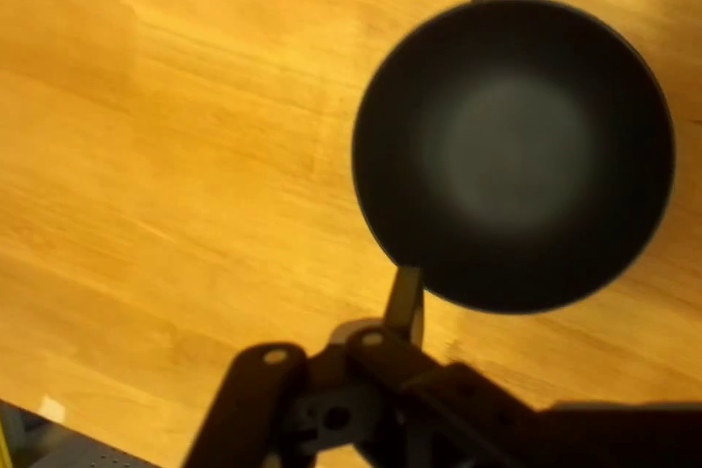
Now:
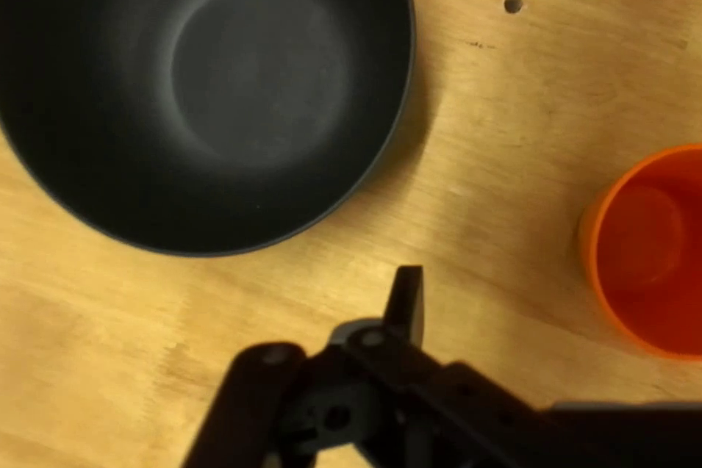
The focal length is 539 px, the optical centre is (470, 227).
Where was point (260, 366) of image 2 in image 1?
on the gripper
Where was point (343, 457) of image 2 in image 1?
hidden
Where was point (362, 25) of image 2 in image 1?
[606, 117]
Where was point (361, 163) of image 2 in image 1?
[619, 246]
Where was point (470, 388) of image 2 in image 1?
on the gripper
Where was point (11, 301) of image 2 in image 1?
[342, 311]
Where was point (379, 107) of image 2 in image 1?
[627, 194]
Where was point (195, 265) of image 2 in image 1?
hidden
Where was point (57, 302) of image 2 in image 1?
[373, 313]
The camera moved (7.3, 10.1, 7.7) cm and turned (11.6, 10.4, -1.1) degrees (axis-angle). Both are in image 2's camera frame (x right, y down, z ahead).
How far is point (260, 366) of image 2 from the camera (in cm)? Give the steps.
In image 1: it moves with the camera, so can't triangulate
Estimated depth ~ 10.3 cm
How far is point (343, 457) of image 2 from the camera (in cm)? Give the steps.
In image 1: hidden, so can't triangulate
Estimated depth ~ 28.9 cm
